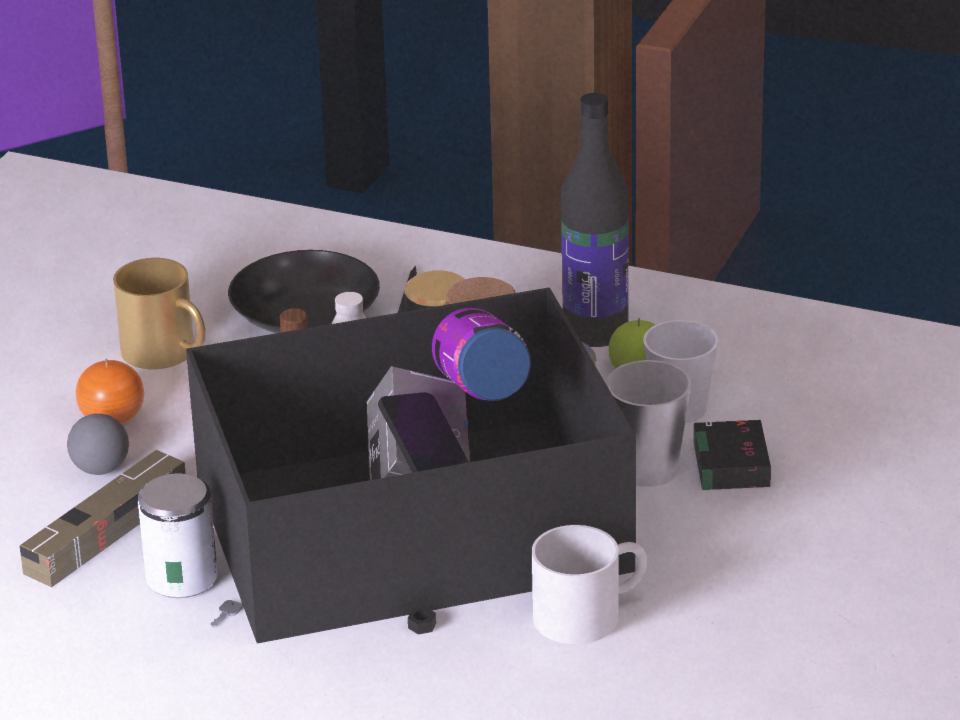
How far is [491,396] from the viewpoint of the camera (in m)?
3.266

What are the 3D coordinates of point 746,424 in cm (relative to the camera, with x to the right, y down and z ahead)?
(29.0, 7.0, 345.9)

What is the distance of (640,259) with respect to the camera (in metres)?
5.155

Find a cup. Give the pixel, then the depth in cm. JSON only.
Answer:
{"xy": [653, 415], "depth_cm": 334.8}

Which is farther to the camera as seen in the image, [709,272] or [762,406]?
[709,272]

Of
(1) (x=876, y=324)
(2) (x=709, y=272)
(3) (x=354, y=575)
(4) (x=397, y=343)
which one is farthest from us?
(2) (x=709, y=272)

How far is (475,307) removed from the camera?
11.211ft

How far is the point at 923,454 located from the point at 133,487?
0.852 meters

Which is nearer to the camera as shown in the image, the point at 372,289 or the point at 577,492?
the point at 577,492

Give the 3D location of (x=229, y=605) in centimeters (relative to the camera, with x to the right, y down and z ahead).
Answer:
(-25.6, 25.1, 324.7)

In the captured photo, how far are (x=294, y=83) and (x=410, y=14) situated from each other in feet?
1.166

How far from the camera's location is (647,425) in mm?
3357

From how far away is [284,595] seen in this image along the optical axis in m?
3.176

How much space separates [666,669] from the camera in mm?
3146

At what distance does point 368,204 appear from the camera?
5666 millimetres

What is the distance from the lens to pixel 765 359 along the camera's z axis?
3.618 metres

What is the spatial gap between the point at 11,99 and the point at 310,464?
138.4 centimetres

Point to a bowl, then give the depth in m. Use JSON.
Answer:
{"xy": [300, 286], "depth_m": 3.764}

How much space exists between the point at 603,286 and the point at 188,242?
56.4cm
